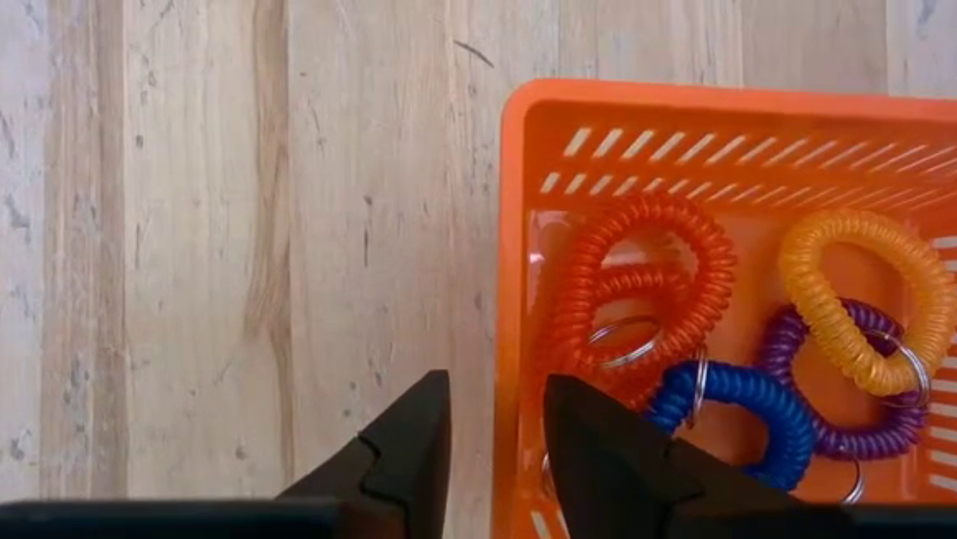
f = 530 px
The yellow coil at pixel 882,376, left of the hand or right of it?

From the hand's current position, the yellow coil at pixel 882,376 is to the right.

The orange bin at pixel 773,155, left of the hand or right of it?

From the hand's current position, the orange bin at pixel 773,155 is to the right.

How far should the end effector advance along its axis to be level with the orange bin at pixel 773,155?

The approach depth from the fingertips to the orange bin at pixel 773,155 is about 3.1 centimetres.

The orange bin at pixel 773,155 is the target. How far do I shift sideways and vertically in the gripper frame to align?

To center the orange bin at pixel 773,155 on the tool axis, the gripper moves 6.6 centimetres to the right and 4.4 centimetres up.

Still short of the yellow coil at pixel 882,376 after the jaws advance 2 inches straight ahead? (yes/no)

no

